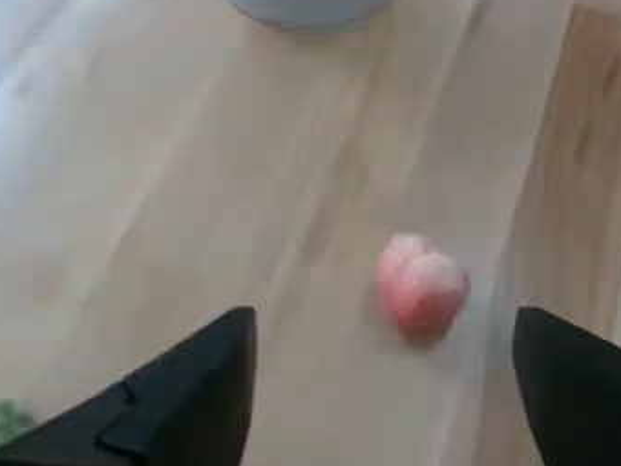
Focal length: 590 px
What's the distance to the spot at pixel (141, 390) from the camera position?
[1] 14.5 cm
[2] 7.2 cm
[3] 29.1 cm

[2] 7.2 cm

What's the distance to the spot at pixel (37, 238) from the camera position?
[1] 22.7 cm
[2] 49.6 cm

[1] 22.7 cm

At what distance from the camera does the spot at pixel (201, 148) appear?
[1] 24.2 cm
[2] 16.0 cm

[1] 24.2 cm

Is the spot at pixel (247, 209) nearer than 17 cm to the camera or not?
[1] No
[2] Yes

[1] No

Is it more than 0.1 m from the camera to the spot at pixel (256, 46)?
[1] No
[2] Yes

[2] Yes

